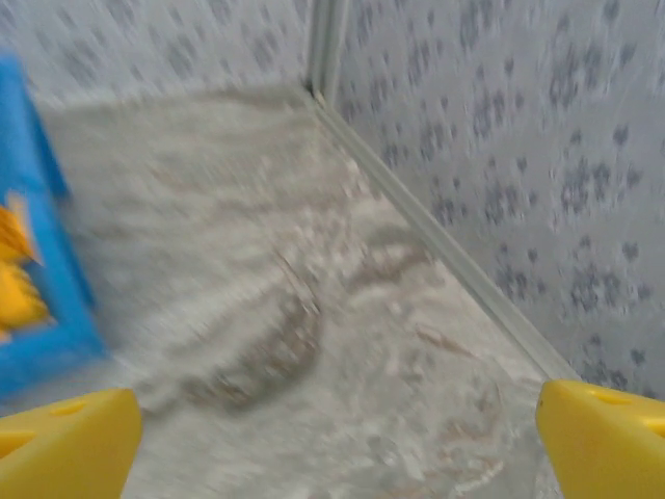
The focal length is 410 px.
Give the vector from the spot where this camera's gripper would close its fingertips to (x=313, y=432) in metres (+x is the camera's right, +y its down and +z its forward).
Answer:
(-0.014, 0.082, 0.166)

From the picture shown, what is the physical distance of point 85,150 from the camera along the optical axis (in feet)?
1.370

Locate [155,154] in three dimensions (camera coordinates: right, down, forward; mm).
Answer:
(-190, -102, 429)

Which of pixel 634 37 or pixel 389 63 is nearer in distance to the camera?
pixel 634 37

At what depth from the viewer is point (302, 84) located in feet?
2.043

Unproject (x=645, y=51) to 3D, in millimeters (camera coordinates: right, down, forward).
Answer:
(205, -131, 265)

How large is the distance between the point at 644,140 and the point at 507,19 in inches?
6.06

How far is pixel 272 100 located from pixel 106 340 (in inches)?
14.91

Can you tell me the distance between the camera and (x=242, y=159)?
1.460 ft

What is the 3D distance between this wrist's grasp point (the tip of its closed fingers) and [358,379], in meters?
0.204

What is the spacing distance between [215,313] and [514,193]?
29.2 centimetres

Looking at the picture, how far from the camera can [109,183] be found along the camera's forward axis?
389 millimetres

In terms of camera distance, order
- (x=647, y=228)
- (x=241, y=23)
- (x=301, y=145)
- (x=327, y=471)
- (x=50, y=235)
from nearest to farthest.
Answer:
(x=50, y=235), (x=327, y=471), (x=647, y=228), (x=301, y=145), (x=241, y=23)

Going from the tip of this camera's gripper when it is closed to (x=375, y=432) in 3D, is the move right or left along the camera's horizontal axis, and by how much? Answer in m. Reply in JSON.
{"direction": "right", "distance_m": 0.026}

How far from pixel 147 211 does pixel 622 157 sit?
39.2cm

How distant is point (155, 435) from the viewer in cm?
24.5

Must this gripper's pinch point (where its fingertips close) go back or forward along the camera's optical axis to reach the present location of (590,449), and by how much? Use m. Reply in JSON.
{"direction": "back", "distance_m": 0.017}

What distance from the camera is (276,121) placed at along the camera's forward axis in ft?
1.669

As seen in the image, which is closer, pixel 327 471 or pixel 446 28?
pixel 327 471

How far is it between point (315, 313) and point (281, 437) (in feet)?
0.319

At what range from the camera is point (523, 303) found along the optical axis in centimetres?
40.8

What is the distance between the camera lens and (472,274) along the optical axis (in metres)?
0.444

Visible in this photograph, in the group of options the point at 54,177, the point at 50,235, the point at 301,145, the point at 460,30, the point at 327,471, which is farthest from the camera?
the point at 301,145

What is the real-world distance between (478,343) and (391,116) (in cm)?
31.7

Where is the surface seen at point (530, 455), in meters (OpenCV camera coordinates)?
(0.131, 0.138, 0.269)

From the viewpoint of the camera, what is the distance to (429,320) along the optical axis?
0.333m

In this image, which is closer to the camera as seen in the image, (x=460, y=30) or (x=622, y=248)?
(x=622, y=248)
